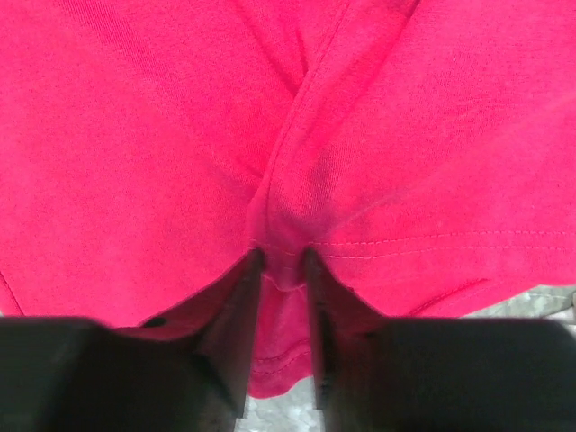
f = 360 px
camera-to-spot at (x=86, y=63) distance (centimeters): 11.5
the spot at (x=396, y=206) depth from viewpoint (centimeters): 13.9
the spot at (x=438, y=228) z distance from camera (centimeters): 14.4
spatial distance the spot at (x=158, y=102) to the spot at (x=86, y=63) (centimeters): 2.5
